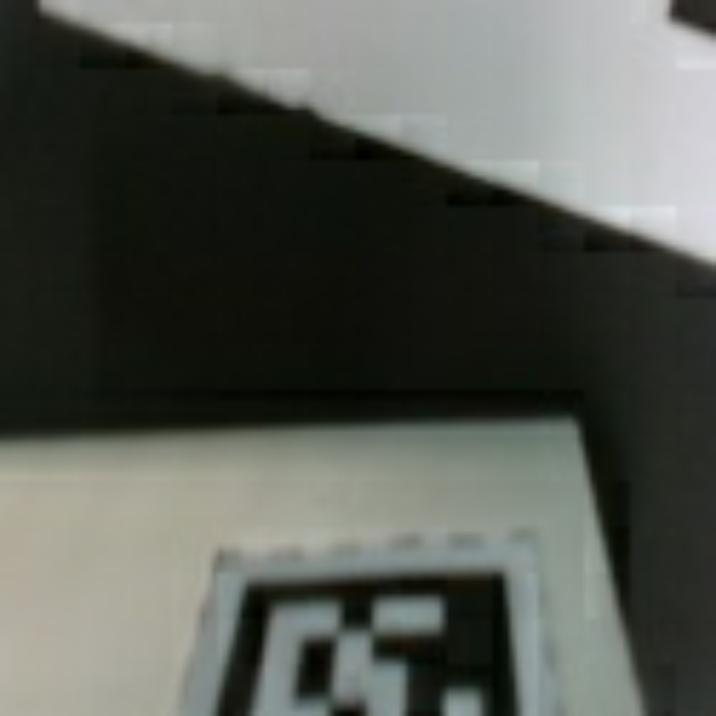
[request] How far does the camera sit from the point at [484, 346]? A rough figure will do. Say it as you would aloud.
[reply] nine centimetres
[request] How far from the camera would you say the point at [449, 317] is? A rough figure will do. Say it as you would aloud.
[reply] nine centimetres
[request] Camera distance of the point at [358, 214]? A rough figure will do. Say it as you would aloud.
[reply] nine centimetres
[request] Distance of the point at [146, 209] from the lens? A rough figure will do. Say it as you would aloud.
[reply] ten centimetres
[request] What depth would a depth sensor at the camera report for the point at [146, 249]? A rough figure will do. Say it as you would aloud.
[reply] ten centimetres
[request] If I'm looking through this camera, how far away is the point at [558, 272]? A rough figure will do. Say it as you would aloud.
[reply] nine centimetres
